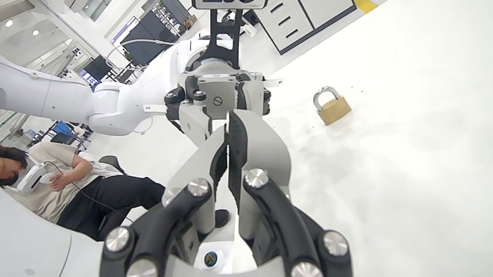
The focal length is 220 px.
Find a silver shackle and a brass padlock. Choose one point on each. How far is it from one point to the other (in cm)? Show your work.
Silver shackle: at (324, 89), depth ≈ 33.6 cm
Brass padlock: at (335, 109), depth ≈ 34.3 cm
Difference in the image plane ≈ 3.7 cm
Depth difference = 34.3 - 33.6 = 0.7 cm
Total distance = √(difference in the image plane² + depth difference²) = √(3.7² + 0.7²) = 3.8 cm
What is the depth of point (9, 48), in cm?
450.6
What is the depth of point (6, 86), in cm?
37.4
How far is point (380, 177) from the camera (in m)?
0.256
